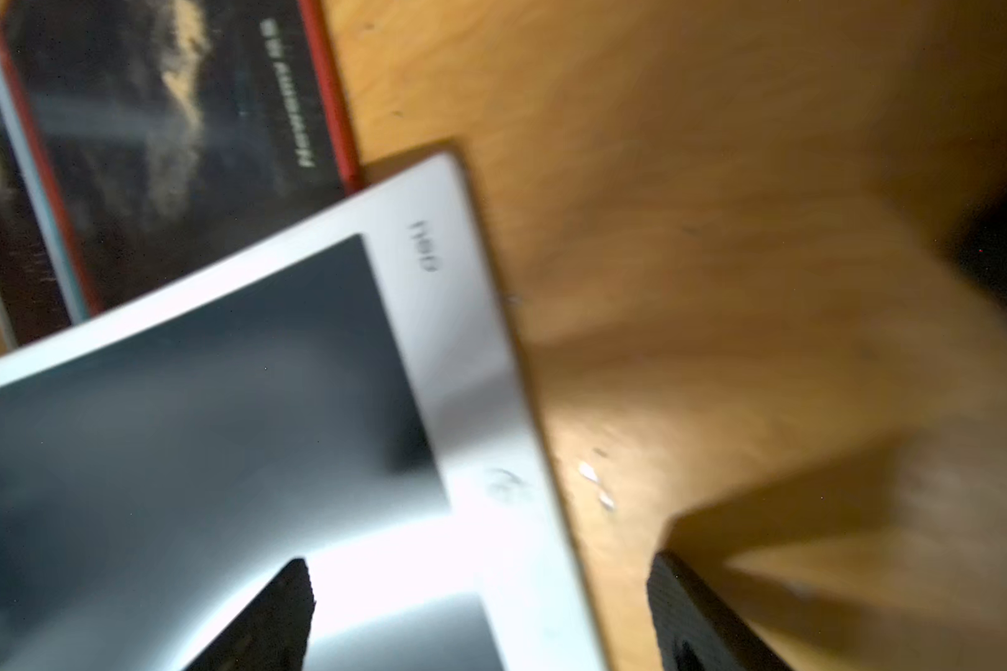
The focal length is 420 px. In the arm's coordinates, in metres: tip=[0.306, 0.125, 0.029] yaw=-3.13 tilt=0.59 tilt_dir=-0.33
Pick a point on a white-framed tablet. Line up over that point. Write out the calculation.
White-framed tablet: at (291, 404)
Spot straight below the gripper: (504, 531)
Error right in the picture ≈ -0.066 m
Error up in the picture ≈ 0.024 m
Picture right, in the arm's axes = (cos(yaw), sin(yaw)) = (cos(-3.13), sin(-3.13)) = (-1.000, -0.012)
Picture up, in the arm's axes = (-sin(yaw), cos(yaw)) = (0.012, -1.000)
Move = error right * picture right + error up * picture up = -0.066 * (-1.000, -0.012) + 0.024 * (0.012, -1.000) = (0.066, -0.023) m
New position = tip + move = (0.306, 0.125) + (0.066, -0.023) = (0.372, 0.102) m
Distance to move = sqrt(0.066^2 + (-0.023)^2) = 0.070 m
Lined up before the move (within 0.02 m)? 0.070 >= 0.02, so no
